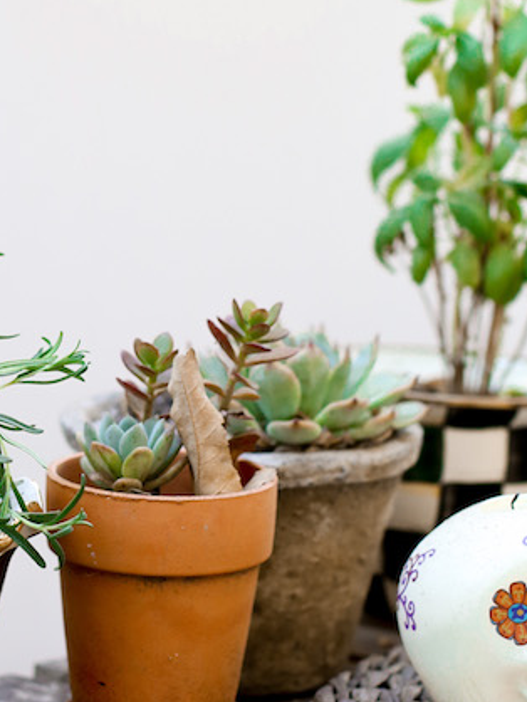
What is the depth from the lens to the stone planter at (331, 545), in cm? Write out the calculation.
Edge pixels: (322, 450), (314, 689)
Actual span parallel to the image plane ≈ 15.8 cm
Apparent span = √((322 − 314)² + (689 − 450)²) = 239 px
Focal length ≈ 1710 px
Distance = focal length × actual span / apparent span = 1710 × 15.8 / 239 = 113.0 cm
